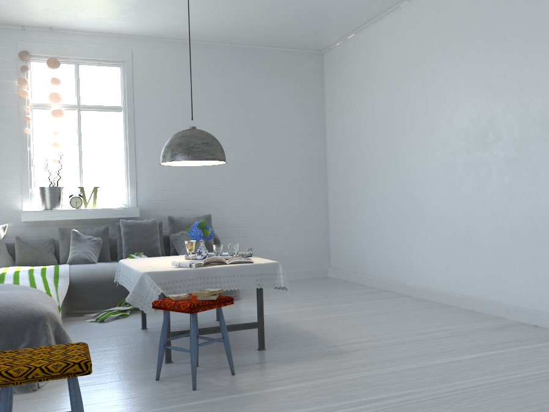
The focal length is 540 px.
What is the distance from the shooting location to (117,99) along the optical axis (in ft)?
25.5

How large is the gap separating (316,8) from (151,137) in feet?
9.64

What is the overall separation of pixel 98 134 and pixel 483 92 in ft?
16.7

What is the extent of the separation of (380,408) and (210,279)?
1699 millimetres

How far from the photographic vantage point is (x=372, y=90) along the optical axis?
7509 millimetres

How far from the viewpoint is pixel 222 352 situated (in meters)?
4.43

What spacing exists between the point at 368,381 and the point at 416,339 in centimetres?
119

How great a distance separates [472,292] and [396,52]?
3.16 meters

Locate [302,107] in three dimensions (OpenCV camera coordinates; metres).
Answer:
(0.45, -1.59, 8.77)

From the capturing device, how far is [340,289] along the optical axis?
7463mm

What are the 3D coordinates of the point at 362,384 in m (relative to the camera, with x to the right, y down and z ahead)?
(0.58, 1.16, 3.55)

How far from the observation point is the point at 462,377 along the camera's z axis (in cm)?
361

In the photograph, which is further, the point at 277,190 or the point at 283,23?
the point at 277,190

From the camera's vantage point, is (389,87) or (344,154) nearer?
(389,87)

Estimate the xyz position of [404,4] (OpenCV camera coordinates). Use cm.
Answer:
(162, -251, 678)

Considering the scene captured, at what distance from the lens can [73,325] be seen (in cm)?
572

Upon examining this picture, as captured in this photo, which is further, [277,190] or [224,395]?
[277,190]

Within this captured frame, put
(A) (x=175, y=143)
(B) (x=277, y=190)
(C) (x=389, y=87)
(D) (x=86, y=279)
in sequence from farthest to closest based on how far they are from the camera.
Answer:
(B) (x=277, y=190)
(C) (x=389, y=87)
(D) (x=86, y=279)
(A) (x=175, y=143)

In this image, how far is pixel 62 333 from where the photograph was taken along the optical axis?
13.5 feet

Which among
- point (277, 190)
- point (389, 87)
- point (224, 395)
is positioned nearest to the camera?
point (224, 395)

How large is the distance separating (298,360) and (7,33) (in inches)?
233

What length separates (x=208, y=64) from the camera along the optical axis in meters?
8.20

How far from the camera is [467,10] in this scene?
5731mm
